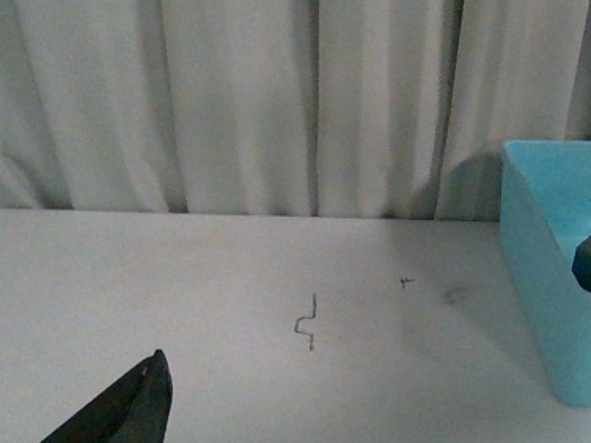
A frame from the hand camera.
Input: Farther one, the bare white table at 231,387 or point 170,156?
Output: point 170,156
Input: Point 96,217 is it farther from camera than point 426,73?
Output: yep
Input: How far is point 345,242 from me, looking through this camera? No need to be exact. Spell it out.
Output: six hundred ten millimetres
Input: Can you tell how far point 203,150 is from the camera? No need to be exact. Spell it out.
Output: six hundred seventeen millimetres
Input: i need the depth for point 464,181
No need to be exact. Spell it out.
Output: six hundred six millimetres
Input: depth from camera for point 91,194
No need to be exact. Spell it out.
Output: six hundred sixty-one millimetres
